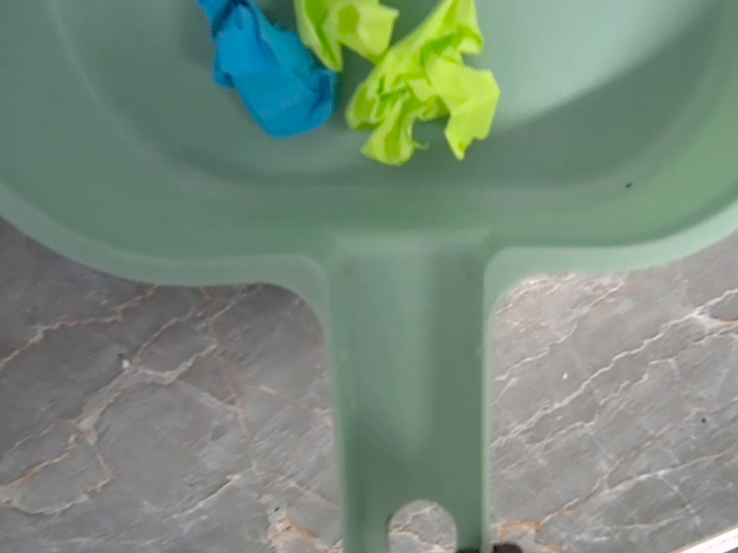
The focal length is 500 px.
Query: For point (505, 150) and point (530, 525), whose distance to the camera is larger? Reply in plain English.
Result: Measured from the camera, the farther of point (505, 150) and point (530, 525) is point (530, 525).
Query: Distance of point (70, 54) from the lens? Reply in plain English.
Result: Along the camera's viewing axis, point (70, 54) is 0.11 m out.
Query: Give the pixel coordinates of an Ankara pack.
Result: I can't see the Ankara pack here.
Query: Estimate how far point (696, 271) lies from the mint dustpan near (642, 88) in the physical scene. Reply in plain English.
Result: The straight-line distance between the mint dustpan near (642, 88) and point (696, 271) is 0.05 m.
